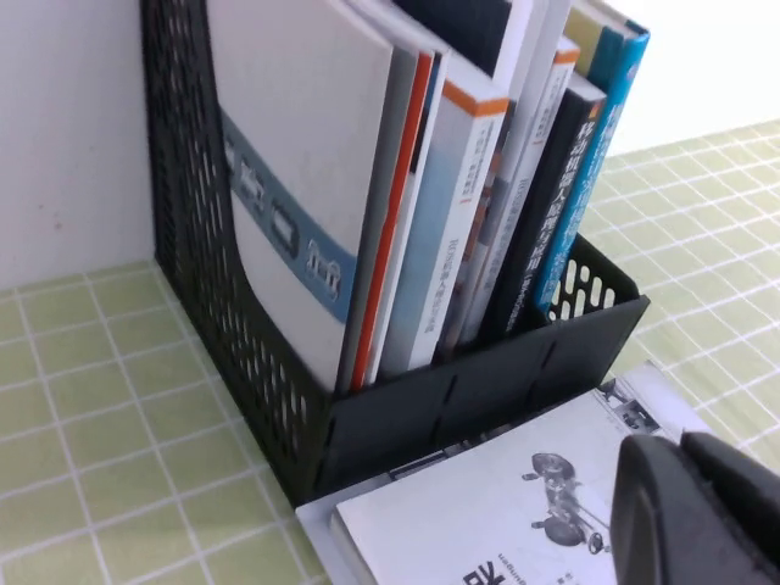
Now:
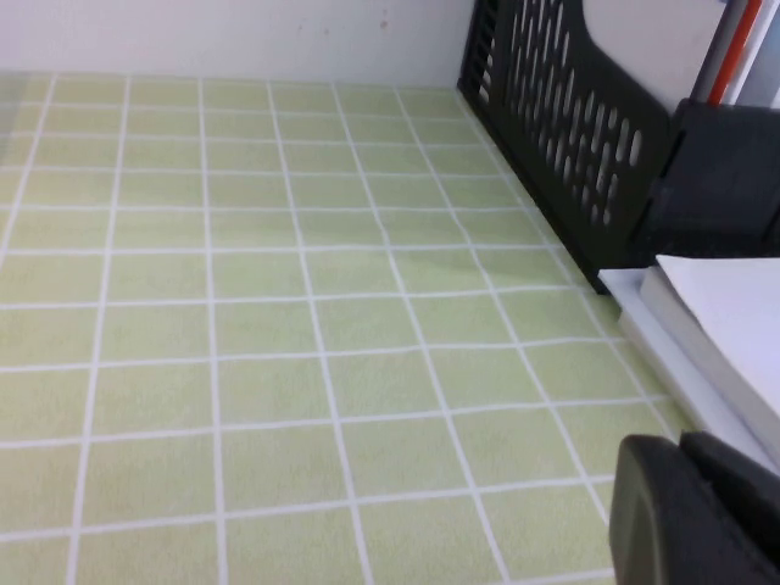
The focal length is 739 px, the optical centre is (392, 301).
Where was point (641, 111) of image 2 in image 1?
[301, 382]
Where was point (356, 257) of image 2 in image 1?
[57, 553]
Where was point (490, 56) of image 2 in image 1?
[176, 248]
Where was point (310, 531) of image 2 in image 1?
out of view
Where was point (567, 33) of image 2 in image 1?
[233, 276]
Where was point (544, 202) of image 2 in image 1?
[246, 413]
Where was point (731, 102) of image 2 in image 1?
[371, 381]
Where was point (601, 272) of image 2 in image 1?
[297, 510]
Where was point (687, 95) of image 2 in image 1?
[333, 382]
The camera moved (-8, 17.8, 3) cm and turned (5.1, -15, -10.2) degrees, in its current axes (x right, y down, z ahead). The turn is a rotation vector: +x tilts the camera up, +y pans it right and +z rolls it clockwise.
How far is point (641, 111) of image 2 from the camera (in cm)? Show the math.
Match in image 1: (301, 382)
Lens distortion: small
Corrected for the turn = (301, 382) rotated by (-5.1, 15, 10.2) degrees = (476, 449)
Parallax in y = 449 - 111 = 338 px
Pixels from centre = 449 - 301 = 148 px
Depth = (focal length * move down - pixels from centre * move ahead) / parallax = (739 * 17.8 - 148 * 3) / 338 = (13154.2 - 444) / 338 = 12710.2 / 338 = 37.6 cm
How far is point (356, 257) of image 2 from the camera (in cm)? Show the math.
Match in image 1: (57, 553)
Lens distortion: small
Corrected for the turn = (57, 553) rotated by (-5.1, 15, 10.2) degrees = (221, 559)
Parallax in y = 559 - 257 = 302 px
Pixels from centre = 559 - 301 = 258 px
Depth = (focal length * move down - pixels from centre * move ahead) / parallax = (739 * 17.8 - 258 * 3) / 302 = (13154.2 - 774) / 302 = 12380.2 / 302 = 41.0 cm
